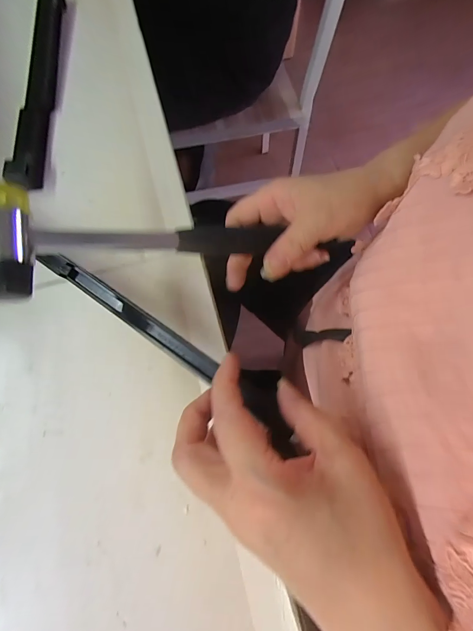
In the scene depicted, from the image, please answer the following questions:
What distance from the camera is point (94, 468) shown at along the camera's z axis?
227mm

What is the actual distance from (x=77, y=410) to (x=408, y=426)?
0.217 m

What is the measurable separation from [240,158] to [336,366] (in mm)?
1158

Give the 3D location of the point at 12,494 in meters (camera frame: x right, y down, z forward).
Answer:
(-0.147, 0.117, 0.223)

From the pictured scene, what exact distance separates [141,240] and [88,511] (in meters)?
0.179

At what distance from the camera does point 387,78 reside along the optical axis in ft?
4.602

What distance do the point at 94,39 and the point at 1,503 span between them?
464 millimetres

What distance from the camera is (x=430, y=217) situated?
0.201 metres

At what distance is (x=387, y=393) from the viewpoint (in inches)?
7.41

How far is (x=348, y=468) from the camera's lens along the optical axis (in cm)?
15.1

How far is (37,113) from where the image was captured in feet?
1.076

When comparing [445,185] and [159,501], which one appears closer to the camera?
[445,185]

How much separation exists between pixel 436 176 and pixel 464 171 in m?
0.016

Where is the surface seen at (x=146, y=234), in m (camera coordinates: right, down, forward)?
(-0.058, -0.053, 0.210)

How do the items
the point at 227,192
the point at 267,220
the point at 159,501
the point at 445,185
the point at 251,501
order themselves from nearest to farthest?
the point at 251,501, the point at 445,185, the point at 159,501, the point at 267,220, the point at 227,192

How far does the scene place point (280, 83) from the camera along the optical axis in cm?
73.2

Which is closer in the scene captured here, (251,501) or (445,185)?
(251,501)

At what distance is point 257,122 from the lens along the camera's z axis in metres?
0.728

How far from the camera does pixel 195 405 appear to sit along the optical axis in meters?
0.187

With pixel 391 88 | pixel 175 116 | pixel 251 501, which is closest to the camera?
pixel 251 501

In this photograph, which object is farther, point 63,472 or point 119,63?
point 119,63

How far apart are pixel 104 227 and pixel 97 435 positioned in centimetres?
17.4

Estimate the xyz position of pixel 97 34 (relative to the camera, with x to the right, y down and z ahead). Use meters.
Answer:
(-0.161, -0.328, 0.366)
